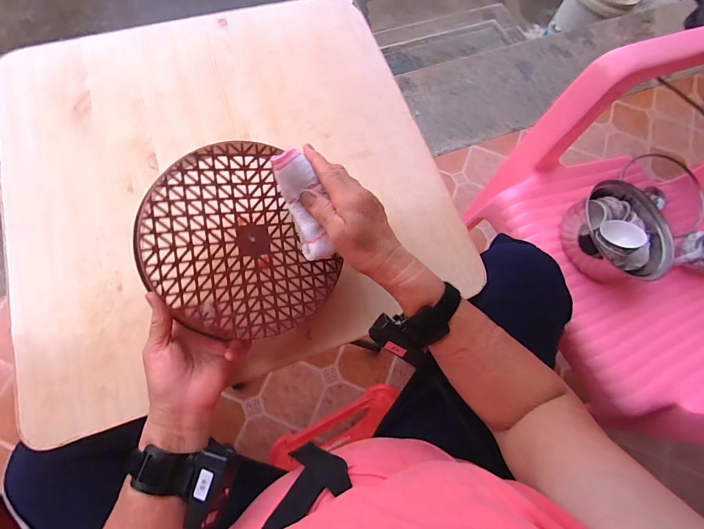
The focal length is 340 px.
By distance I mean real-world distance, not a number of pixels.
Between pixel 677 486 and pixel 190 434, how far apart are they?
4.236 feet

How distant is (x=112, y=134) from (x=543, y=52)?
55.07 inches

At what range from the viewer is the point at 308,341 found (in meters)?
0.437

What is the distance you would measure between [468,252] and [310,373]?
0.566 m

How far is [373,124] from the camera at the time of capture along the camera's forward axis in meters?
0.525

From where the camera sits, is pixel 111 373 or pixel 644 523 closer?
pixel 644 523

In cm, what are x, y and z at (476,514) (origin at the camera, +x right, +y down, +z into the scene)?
(8.7, 17.5, 23.8)

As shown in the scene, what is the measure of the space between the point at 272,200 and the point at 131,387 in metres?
0.280

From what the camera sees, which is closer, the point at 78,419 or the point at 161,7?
the point at 78,419

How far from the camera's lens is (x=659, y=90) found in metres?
1.140

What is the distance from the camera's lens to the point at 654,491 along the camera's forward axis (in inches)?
9.49

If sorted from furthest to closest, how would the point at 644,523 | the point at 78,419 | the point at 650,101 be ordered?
1. the point at 650,101
2. the point at 78,419
3. the point at 644,523

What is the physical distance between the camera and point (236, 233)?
345 millimetres

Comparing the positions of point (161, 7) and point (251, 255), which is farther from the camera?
point (161, 7)

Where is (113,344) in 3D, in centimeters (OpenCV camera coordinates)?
(-29.0, 9.7, 41.4)

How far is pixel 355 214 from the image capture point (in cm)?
33.3

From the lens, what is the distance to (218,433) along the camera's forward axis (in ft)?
2.645

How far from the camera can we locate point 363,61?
21.83 inches

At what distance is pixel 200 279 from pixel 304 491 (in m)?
0.226

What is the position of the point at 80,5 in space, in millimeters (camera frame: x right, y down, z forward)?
(-1280, -1216, 1606)

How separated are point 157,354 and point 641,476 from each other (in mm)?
424

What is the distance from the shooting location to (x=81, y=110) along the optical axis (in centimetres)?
50.4

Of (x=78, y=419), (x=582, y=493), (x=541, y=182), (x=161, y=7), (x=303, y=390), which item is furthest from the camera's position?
(x=161, y=7)
